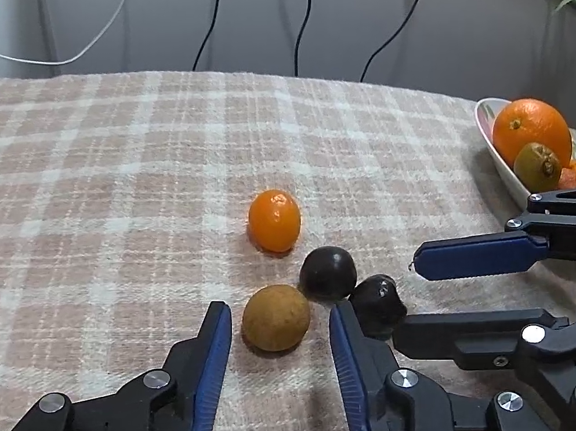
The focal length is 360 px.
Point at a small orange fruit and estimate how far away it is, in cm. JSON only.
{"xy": [273, 212], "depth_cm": 15.9}
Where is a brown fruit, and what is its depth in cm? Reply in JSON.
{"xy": [276, 317], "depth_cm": 12.6}
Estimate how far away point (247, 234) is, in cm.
17.0
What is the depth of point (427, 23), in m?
0.43
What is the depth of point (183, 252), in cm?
15.7
